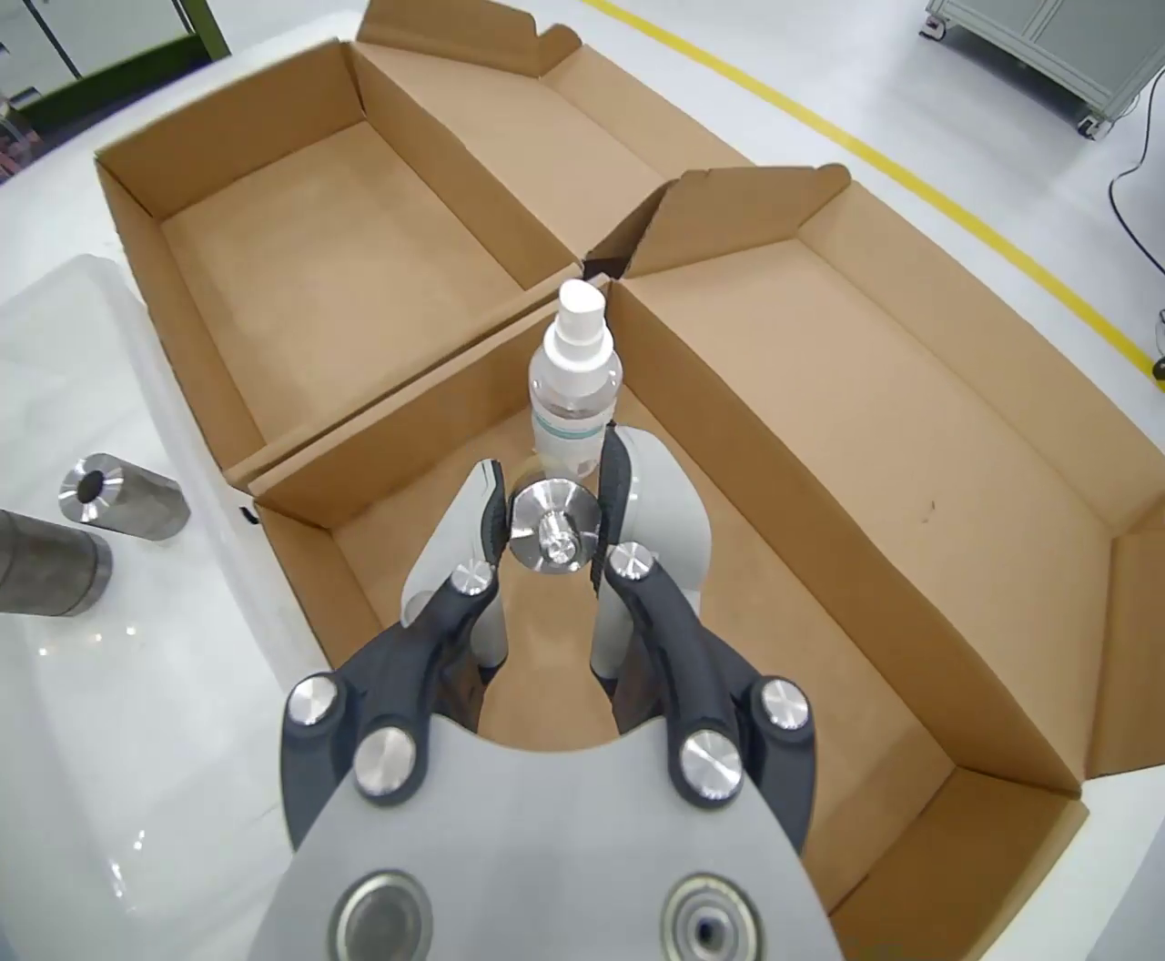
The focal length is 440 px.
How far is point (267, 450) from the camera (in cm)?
20.1
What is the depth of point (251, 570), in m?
0.15
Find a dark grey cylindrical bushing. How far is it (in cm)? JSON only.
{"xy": [106, 491], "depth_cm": 21.2}
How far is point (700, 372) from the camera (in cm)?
22.2
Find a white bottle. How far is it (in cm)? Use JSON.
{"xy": [576, 369], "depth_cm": 16.0}
